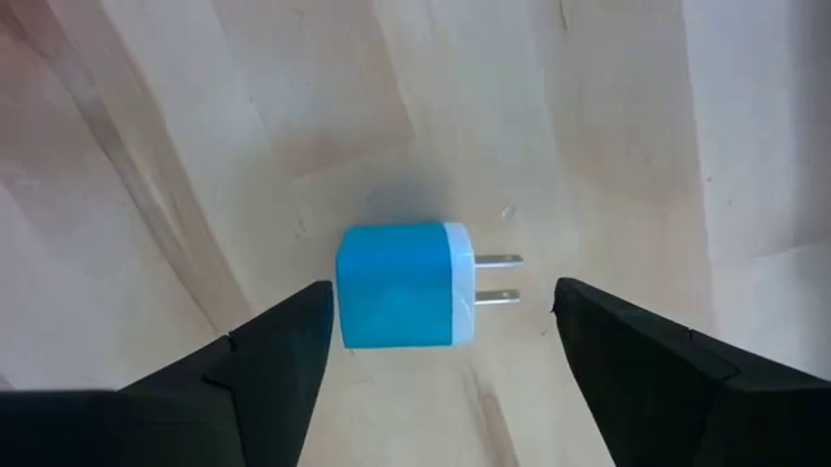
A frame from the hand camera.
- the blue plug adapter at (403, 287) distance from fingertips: 16mm
